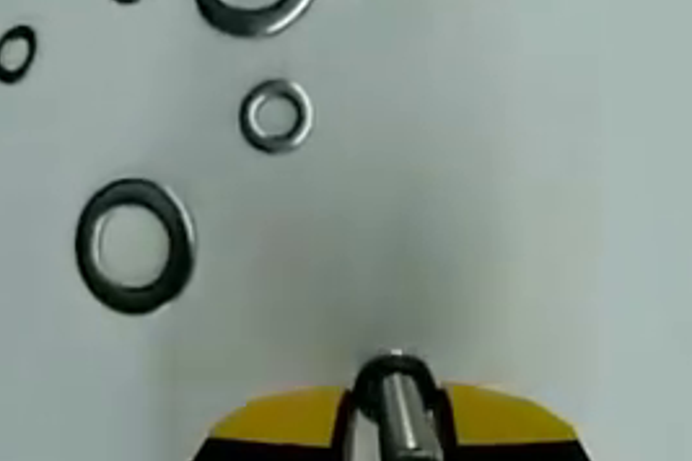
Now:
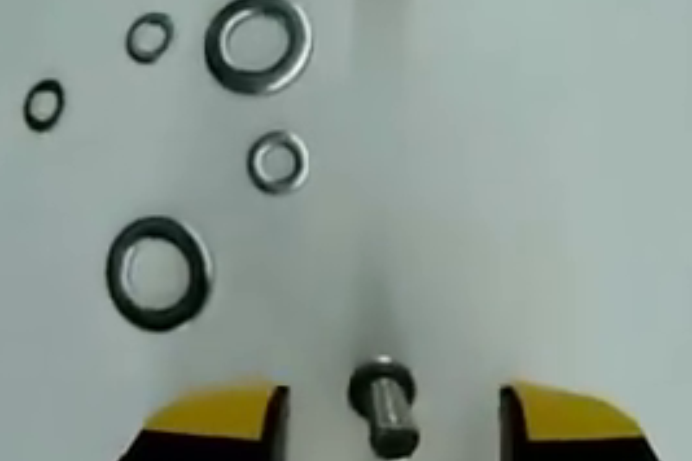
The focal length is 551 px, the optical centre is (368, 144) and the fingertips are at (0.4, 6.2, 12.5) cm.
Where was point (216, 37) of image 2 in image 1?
out of view
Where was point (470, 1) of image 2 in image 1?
out of view
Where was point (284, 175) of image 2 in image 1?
[282, 130]
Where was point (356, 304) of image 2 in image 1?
[364, 284]
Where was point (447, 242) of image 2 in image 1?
[472, 212]
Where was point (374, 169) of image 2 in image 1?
[389, 125]
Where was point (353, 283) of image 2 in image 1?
[362, 259]
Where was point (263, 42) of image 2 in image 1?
out of view
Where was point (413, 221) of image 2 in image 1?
[433, 186]
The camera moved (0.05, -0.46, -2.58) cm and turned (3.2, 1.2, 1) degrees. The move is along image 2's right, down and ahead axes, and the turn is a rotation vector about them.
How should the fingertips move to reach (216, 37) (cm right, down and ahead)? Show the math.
Same point in image 1: out of view, so can't triangulate
Estimated depth ≈ 17.8 cm
Right of the camera ≈ -5.1 cm
Down from the camera ≈ -3.6 cm
From the fingertips = (right, down, depth) - fingertips = (-5.1, -3.6, 17.8) - (0.4, 6.2, 12.5) = (-5.5, -9.8, 5.3) cm
Between the fingers? no
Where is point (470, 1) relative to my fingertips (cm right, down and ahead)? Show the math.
Same point in image 1: out of view, so can't triangulate
Estimated depth ≈ 18.3 cm
Right of the camera ≈ 3.5 cm
Down from the camera ≈ -5.0 cm
From the fingertips = (right, down, depth) - fingertips = (3.5, -5.0, 18.3) - (0.4, 6.2, 12.5) = (3.1, -11.2, 5.8) cm
Between the fingers? no
